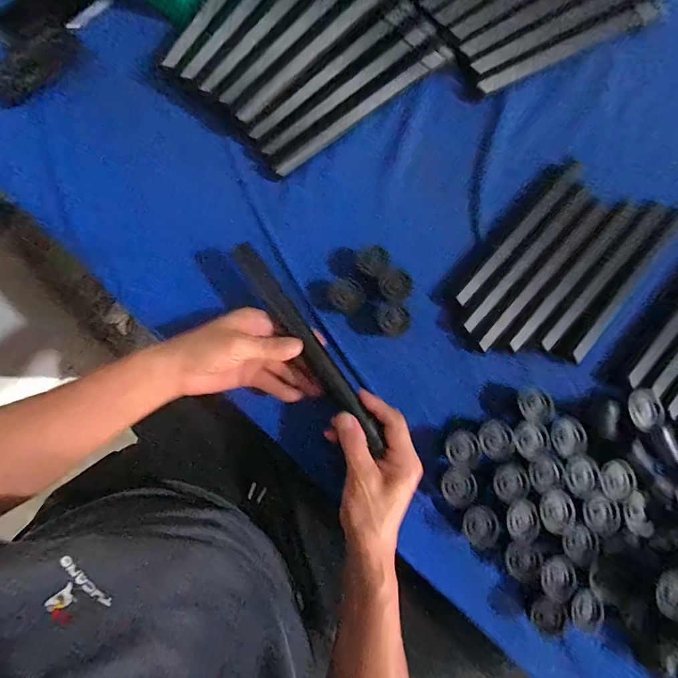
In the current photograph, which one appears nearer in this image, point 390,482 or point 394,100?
point 390,482

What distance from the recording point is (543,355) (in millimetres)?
414

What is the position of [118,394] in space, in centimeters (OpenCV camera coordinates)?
(-19.8, 5.0, 34.9)

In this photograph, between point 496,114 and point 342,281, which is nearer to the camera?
point 342,281

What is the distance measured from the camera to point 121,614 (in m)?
0.231

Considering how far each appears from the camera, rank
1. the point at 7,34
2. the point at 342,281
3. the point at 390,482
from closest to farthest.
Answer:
the point at 390,482
the point at 342,281
the point at 7,34

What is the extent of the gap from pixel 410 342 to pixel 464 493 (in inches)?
6.29

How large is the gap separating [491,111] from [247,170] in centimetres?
29.3

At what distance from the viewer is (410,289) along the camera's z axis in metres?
0.418

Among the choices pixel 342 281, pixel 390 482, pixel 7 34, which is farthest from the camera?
pixel 7 34

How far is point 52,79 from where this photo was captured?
18.05 inches

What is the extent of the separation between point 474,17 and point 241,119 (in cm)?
30.8

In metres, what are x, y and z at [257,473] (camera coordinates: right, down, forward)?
(-0.101, 0.168, 0.484)

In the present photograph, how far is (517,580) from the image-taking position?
37.8 centimetres

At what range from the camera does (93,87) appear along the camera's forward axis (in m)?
0.457

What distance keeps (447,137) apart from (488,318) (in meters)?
0.219

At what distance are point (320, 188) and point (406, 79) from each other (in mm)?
165

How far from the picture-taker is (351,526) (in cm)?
34.4

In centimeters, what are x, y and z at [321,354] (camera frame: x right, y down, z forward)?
(-1.8, 1.5, 38.9)

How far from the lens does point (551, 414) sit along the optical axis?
0.401m

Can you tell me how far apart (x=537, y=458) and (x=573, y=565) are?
10.4 centimetres

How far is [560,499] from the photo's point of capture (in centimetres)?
38.7
